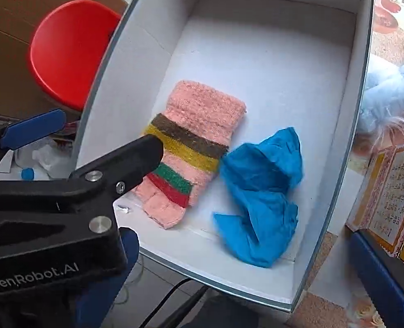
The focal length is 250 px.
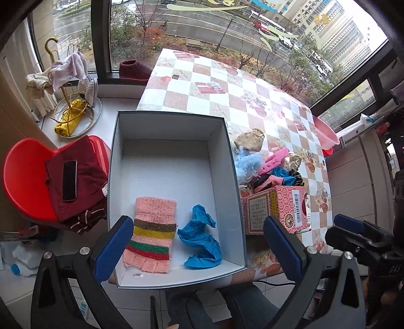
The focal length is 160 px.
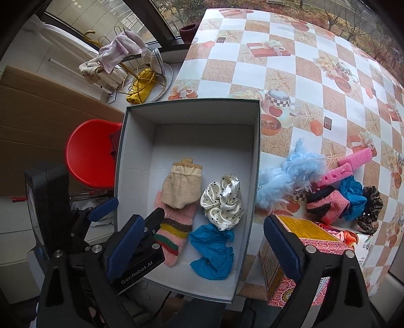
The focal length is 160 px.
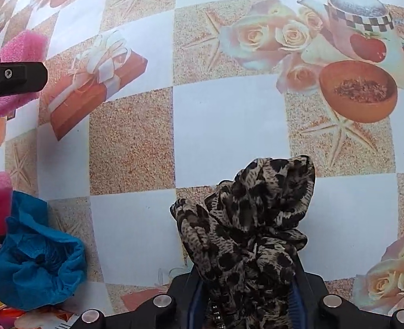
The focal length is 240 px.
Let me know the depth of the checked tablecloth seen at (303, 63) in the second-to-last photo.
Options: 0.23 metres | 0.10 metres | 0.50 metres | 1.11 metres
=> 0.23 metres
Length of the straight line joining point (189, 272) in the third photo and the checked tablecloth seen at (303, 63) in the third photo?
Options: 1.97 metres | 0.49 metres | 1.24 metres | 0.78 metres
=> 0.49 metres
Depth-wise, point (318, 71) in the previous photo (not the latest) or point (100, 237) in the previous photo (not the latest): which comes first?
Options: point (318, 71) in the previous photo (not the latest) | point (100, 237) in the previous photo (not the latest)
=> point (318, 71) in the previous photo (not the latest)
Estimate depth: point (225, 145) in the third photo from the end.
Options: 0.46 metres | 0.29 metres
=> 0.29 metres
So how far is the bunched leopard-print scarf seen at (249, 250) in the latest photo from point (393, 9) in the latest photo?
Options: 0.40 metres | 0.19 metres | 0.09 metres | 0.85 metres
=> 0.19 metres
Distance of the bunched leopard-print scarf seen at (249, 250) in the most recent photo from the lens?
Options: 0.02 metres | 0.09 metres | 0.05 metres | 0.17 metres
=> 0.09 metres
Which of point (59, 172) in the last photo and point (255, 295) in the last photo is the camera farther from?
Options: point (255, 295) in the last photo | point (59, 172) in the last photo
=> point (59, 172) in the last photo
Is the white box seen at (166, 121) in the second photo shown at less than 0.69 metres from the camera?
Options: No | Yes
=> Yes
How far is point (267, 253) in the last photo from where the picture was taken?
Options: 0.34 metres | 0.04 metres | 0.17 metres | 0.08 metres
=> 0.08 metres
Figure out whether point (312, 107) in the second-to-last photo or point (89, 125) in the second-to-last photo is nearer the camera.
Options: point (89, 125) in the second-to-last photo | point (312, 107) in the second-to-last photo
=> point (312, 107) in the second-to-last photo
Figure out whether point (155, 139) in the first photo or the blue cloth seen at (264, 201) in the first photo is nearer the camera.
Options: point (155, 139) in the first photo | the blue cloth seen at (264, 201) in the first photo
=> point (155, 139) in the first photo
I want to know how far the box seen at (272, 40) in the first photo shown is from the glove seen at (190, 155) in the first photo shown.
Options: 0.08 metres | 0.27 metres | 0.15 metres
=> 0.15 metres
